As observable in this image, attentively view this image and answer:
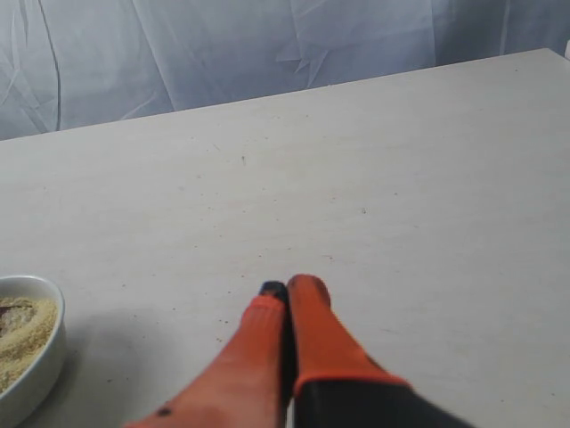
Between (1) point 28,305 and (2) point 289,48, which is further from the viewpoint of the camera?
(2) point 289,48

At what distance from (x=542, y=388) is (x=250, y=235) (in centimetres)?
24.5

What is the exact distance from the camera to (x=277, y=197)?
1.463ft

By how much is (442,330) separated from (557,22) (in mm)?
619

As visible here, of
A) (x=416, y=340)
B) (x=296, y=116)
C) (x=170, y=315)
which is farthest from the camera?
(x=296, y=116)

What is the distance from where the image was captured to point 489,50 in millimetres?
709

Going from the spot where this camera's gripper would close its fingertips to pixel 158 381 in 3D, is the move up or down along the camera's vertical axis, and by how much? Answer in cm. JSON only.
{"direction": "down", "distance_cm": 9.0}

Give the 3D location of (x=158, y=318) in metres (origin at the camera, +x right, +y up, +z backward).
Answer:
(-0.098, -0.095, -0.343)

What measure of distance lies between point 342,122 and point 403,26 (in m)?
0.24

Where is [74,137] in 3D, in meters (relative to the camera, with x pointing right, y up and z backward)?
(-0.308, 0.086, -0.650)

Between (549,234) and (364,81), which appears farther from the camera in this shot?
(364,81)

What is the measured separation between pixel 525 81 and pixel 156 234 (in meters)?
0.49

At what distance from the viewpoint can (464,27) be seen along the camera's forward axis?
0.68 m

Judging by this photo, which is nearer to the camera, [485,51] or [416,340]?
[416,340]

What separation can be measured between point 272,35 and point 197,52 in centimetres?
12.3

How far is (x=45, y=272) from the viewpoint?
407mm

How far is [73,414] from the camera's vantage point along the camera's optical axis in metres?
0.28

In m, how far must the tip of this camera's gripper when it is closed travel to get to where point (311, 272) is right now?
0.24

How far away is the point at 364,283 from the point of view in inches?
13.41

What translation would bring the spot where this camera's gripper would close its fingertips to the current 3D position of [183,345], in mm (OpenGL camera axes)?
(-74, -74, -199)

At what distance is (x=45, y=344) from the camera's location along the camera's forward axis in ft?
0.91

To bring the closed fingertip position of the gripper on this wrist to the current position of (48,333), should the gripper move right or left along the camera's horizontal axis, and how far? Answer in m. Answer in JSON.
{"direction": "left", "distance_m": 0.161}

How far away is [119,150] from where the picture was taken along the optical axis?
59.3 centimetres

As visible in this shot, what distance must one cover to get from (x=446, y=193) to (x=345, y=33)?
1.231 feet

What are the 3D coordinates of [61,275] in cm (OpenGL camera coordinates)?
(-20.2, -7.1, -40.1)

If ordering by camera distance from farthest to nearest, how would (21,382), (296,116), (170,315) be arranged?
(296,116) → (170,315) → (21,382)

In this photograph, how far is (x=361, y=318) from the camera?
315 millimetres
